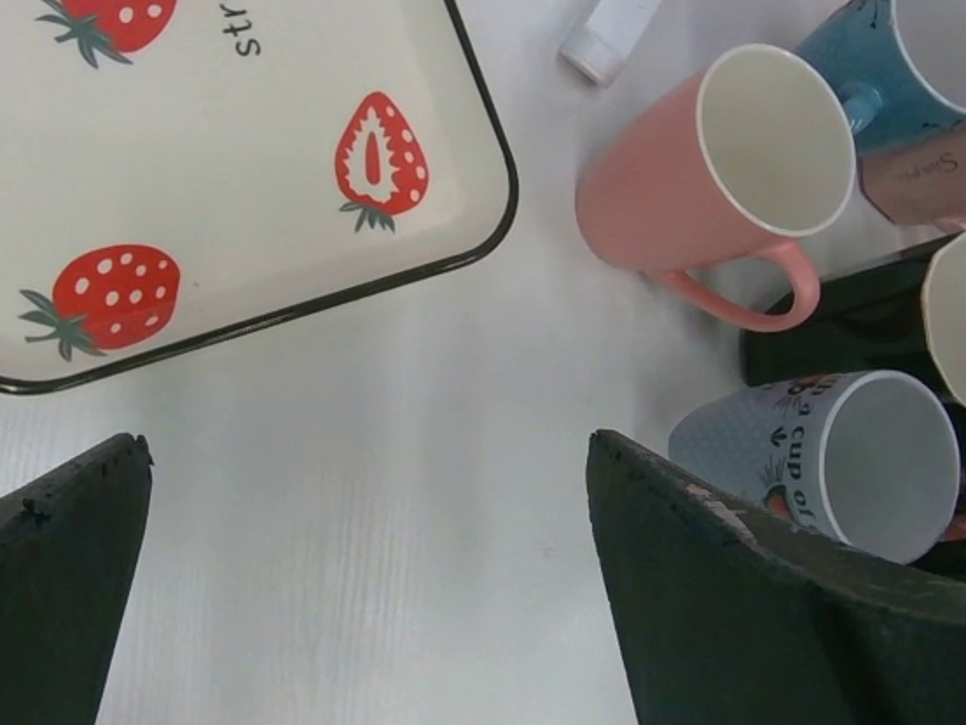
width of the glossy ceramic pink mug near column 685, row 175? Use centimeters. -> Around 8.9 cm.
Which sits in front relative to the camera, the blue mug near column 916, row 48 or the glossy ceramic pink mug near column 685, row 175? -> The glossy ceramic pink mug.
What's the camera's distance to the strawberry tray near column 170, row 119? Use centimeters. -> Around 32.5 cm.
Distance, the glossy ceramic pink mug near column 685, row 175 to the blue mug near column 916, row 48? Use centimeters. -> Around 16.8 cm.
